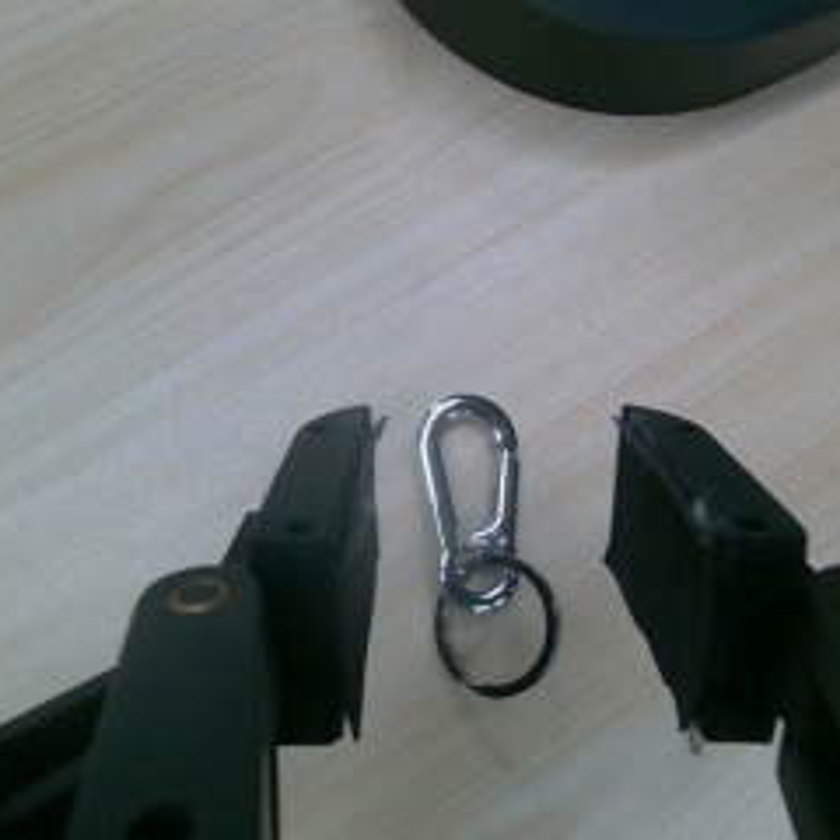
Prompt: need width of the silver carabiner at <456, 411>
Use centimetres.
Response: 1.9 cm

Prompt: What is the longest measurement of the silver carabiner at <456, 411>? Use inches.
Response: 1.9 in

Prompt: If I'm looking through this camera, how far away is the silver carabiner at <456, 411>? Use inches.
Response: 6.9 in

